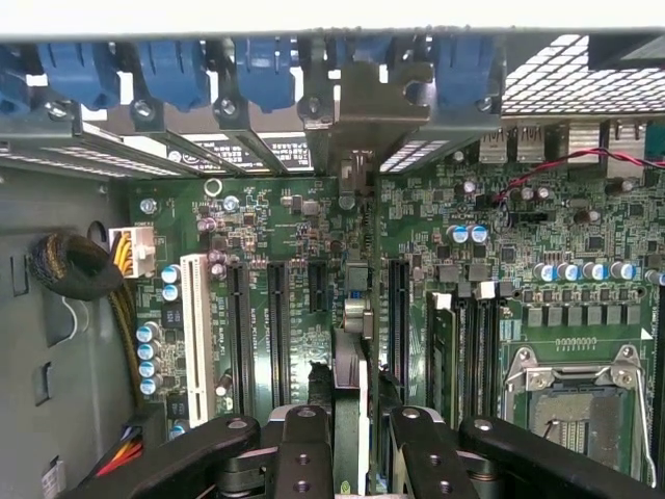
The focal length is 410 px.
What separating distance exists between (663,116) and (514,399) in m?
0.149

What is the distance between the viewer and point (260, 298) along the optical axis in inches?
8.28

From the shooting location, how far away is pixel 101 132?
10.5 centimetres

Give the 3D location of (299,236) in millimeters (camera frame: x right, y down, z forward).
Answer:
(-16, -9, 208)

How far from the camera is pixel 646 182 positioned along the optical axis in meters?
0.208

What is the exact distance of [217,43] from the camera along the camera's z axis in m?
0.088

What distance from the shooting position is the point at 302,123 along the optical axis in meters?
0.101

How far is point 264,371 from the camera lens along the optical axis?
0.213 m

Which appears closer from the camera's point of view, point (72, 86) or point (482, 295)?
point (72, 86)

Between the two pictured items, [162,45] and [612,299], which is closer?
[162,45]

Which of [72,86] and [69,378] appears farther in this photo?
[69,378]

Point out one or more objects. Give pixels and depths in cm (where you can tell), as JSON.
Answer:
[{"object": "blue retention clips", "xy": [166, 74], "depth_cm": 8.3}, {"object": "motherboard", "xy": [282, 260], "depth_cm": 20.9}, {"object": "gpu", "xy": [353, 301]}]

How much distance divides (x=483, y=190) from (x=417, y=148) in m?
0.096

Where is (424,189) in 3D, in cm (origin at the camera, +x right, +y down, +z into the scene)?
(4.7, -3.3, 20.7)

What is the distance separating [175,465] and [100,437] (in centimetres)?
13.6

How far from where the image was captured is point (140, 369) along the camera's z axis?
0.668 ft

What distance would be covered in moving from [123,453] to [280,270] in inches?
4.30

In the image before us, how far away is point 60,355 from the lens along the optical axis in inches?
6.41
